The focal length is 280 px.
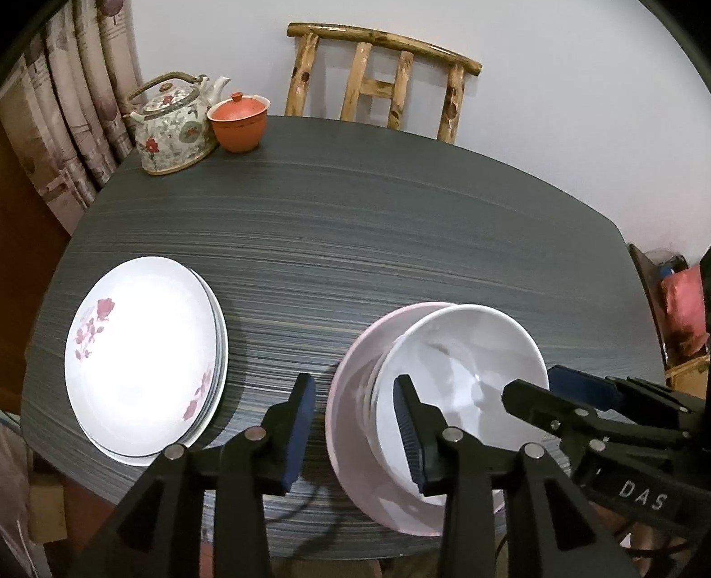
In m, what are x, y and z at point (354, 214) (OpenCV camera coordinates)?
(-0.001, -0.086, 0.310)

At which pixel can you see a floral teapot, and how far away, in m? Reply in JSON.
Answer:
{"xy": [173, 126], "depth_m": 0.256}

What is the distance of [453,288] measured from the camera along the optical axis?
28.4 cm

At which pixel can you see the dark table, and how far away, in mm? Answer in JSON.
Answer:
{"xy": [380, 230], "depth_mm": 305}

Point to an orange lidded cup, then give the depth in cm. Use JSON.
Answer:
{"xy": [241, 124], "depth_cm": 28.6}

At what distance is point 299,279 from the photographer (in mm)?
258

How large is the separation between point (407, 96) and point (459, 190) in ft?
1.103

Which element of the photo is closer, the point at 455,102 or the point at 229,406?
the point at 229,406

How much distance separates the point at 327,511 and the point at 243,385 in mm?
124

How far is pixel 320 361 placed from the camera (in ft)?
0.735

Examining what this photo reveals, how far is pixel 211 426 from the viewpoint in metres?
0.180

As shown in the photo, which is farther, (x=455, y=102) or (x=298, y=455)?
(x=455, y=102)

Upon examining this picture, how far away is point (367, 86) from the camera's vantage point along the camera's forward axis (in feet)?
1.504

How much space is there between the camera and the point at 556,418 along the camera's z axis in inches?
3.42

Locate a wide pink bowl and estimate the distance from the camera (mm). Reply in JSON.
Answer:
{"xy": [353, 415], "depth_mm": 134}

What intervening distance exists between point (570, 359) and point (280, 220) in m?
0.393

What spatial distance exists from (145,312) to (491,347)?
0.273 m

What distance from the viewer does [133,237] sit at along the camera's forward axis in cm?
25.0

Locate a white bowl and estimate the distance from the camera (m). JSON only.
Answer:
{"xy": [466, 370], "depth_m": 0.165}

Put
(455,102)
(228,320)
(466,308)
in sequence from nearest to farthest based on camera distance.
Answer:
(466,308) < (228,320) < (455,102)

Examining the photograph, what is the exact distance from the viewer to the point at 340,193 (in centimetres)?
32.5

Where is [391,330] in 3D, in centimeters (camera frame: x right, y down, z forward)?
(2.0, 2.3, 15.3)

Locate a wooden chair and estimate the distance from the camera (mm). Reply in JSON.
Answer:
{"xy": [380, 81], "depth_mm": 451}
